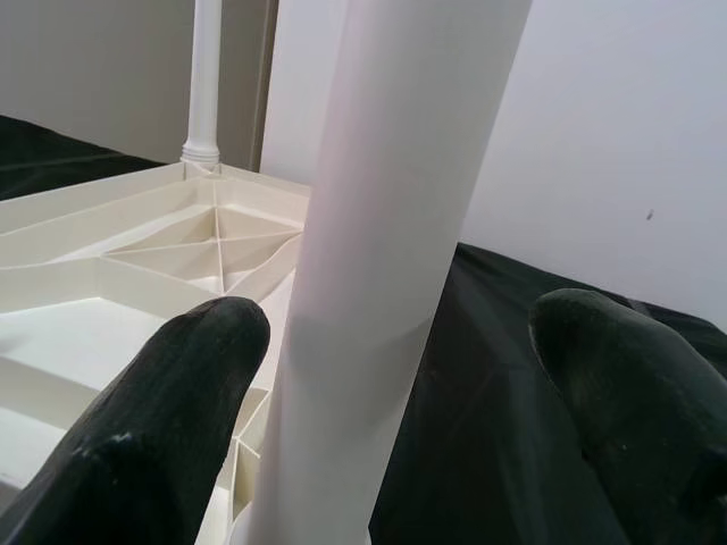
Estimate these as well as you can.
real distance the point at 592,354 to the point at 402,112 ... 2.1 in
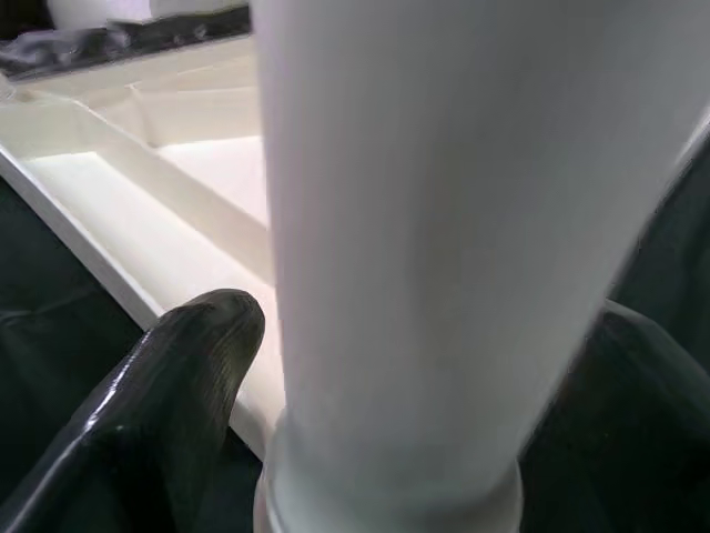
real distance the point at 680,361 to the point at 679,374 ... 0.1 in
